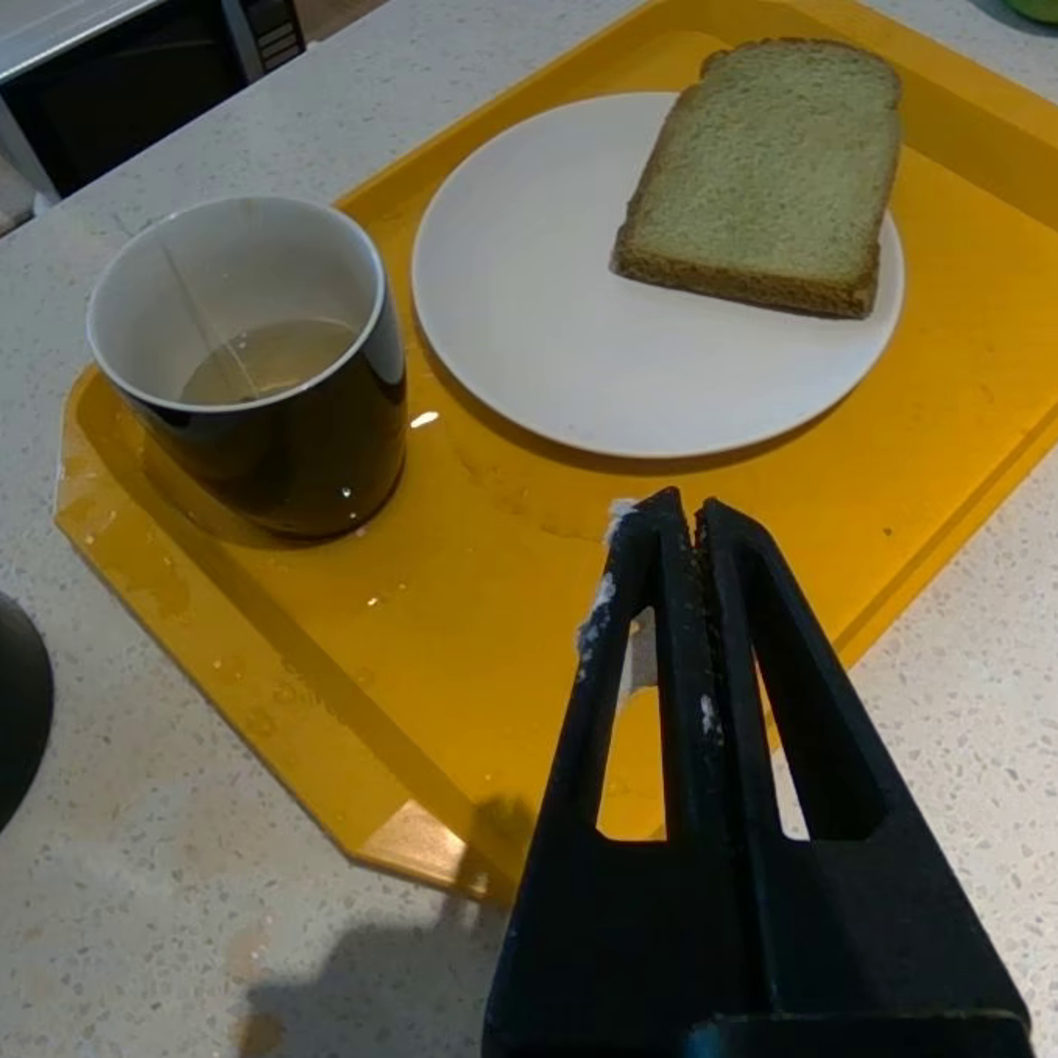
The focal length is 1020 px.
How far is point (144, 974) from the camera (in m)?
0.30
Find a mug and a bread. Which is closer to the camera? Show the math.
Mug: pixel (239, 267), depth ~ 33.9 cm
Bread: pixel (758, 204), depth ~ 41.6 cm
Compare the depths: 33.9 < 41.6
Answer: mug
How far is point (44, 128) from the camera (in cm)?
147.3
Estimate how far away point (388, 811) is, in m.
0.30
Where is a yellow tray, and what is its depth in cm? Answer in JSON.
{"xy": [377, 644], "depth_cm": 35.6}
